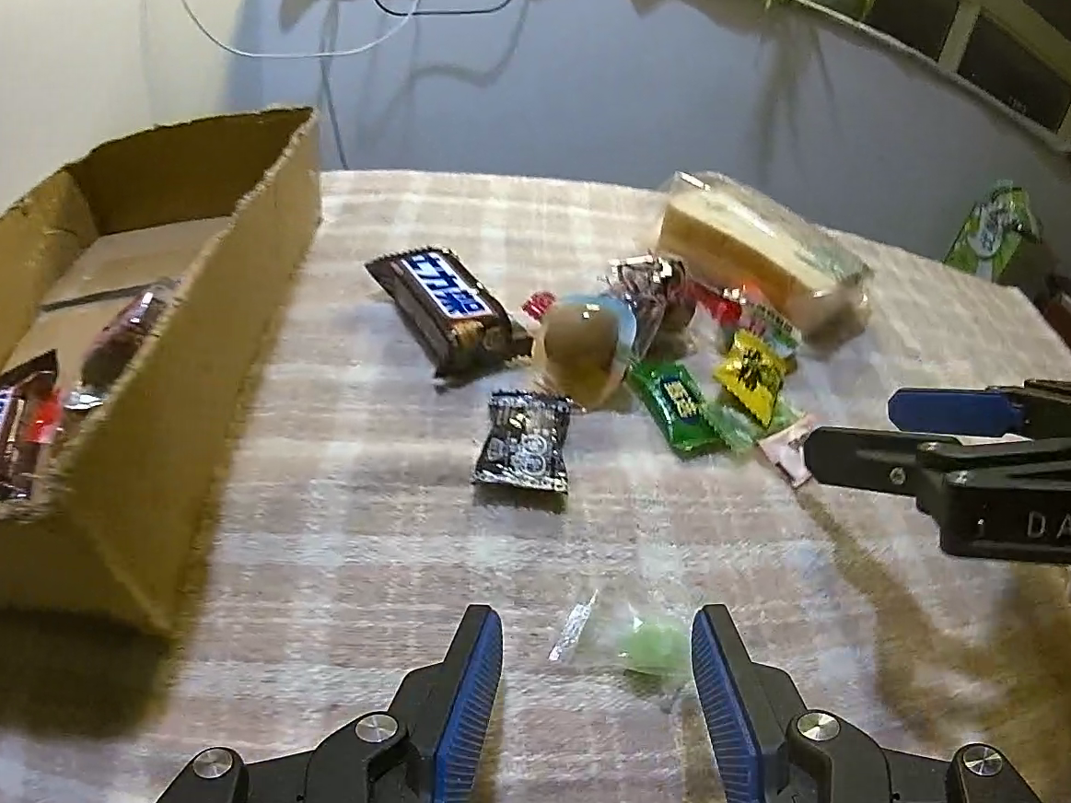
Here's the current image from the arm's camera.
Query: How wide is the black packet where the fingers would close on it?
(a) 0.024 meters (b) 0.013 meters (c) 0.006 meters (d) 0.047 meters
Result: (a)
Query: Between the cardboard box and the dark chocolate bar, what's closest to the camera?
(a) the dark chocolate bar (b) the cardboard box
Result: (b)
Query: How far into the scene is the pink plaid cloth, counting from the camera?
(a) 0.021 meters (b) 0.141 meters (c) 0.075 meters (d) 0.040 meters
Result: (b)
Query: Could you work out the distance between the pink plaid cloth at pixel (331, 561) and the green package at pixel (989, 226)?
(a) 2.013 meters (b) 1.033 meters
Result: (b)
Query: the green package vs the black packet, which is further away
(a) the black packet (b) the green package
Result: (b)
